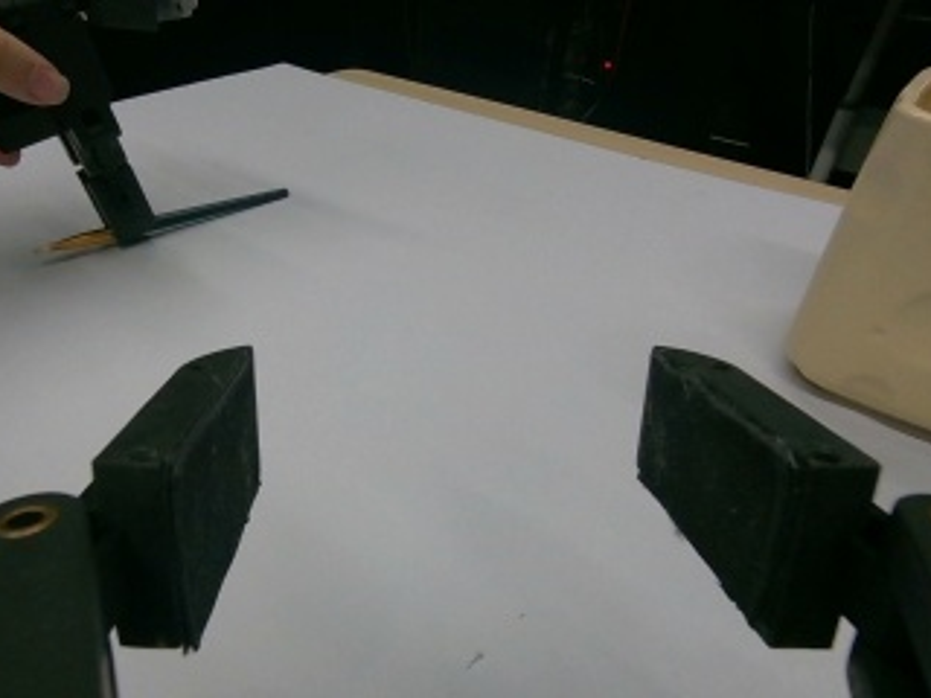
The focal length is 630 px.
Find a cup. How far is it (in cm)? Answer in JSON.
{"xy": [909, 248], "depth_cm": 20.5}
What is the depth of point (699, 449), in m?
0.086
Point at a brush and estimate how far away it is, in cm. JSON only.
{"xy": [205, 210], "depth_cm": 37.4}
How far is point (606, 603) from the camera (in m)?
0.183
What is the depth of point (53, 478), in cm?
21.8
